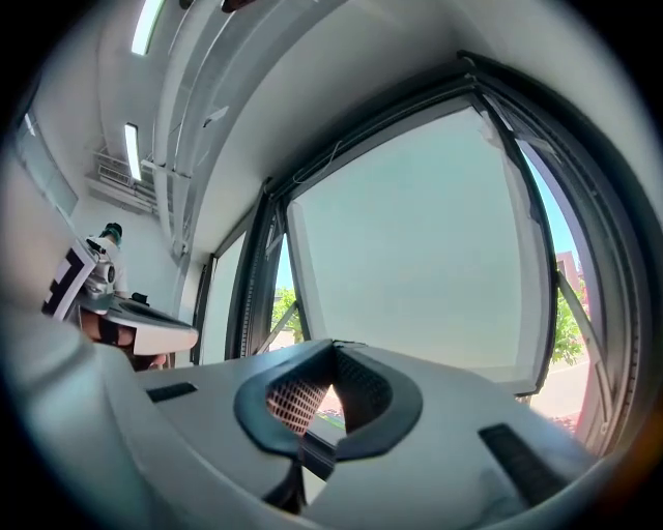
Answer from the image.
Query: The spot at (464, 348) is how far from the camera?
Result: About 29.5 centimetres.
Query: Distance from the spot at (408, 173) to the spot at (231, 202)?
Result: Straight line: 95.3 centimetres.
Query: Say which is more distant from the camera: the spot at (231, 224) or the spot at (200, 341).
Result: It would be the spot at (200, 341).
Query: How far into the scene is the spot at (242, 246), counting from the camera?
Result: It's roughly 57.6 centimetres from the lens.
